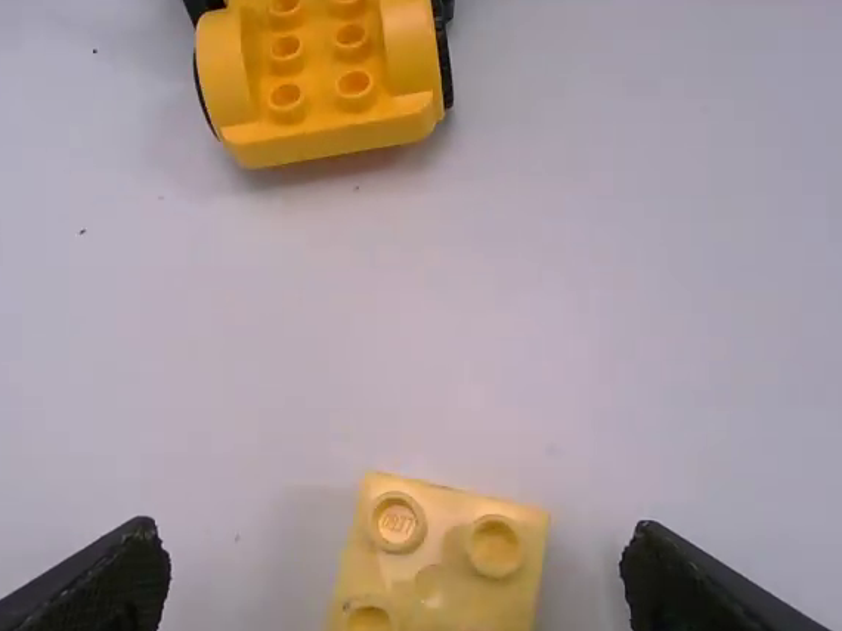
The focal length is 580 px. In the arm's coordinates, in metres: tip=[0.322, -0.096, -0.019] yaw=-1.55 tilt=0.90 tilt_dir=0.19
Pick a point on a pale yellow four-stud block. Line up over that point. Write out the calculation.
Pale yellow four-stud block: pixel (439, 588)
Going straight down, the gripper lands at: (392, 551)
Offset right in the picture ≈ 0.008 m
Offset up in the picture ≈ -0.006 m
Picture right, in the arm's axes = (cos(yaw), sin(yaw)) = (cos(-1.55), sin(-1.55)) = (0.021, -1.000)
Picture up, in the arm's axes = (-sin(yaw), cos(yaw)) = (1.000, 0.021)
Move = offset right × picture right + offset up × picture up = 0.008 × (0.021, -1.000) + (-0.006) × (1.000, 0.021) = (-0.006, -0.008) m
New position = tip + move = (0.322, -0.096) + (-0.006, -0.008) = (0.316, -0.104) m
Distance to move = √((-0.006)² + (-0.008)²) = 0.010 m
Lined up to begin with (within 0.02 m)? 0.010 < 0.02, so yes
